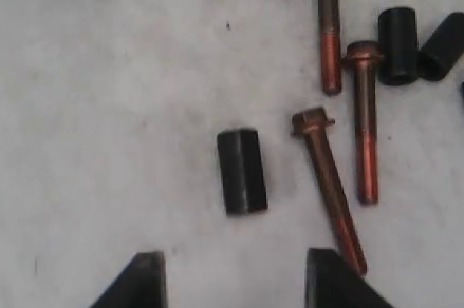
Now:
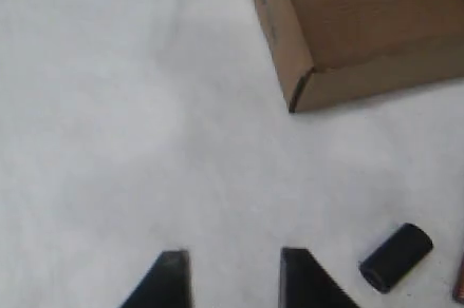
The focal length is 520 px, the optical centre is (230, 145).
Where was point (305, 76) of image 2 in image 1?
out of view
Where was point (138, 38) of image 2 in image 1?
out of view
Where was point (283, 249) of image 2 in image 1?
on the gripper
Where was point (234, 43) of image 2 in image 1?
out of view
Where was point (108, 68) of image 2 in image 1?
out of view
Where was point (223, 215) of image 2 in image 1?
out of view
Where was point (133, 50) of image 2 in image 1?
out of view
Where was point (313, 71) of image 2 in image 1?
out of view
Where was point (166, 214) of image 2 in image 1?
out of view
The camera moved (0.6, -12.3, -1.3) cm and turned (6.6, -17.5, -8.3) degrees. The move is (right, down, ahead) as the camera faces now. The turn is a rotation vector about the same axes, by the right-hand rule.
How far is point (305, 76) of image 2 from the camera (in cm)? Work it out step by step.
Match in image 1: out of view, so can't triangulate
Depth by eye ~ 25.0 cm
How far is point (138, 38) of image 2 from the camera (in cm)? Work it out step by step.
Match in image 1: out of view, so can't triangulate
Depth by eye ~ 30.1 cm
